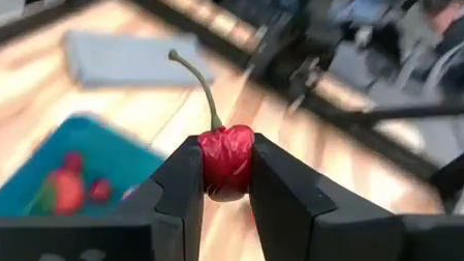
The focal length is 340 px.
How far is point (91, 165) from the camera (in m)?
0.367
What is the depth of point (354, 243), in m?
0.044
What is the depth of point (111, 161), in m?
0.359
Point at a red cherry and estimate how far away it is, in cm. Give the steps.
Pixel: (226, 158)
Endpoints: (224, 128), (234, 198)
Apparent span = √((234 - 224)² + (198 - 128)²) = 71 px
Real span ≈ 2.1 cm
Depth = focal length · real span / apparent span = 340 · 2.1 / 71 = 10.1 cm
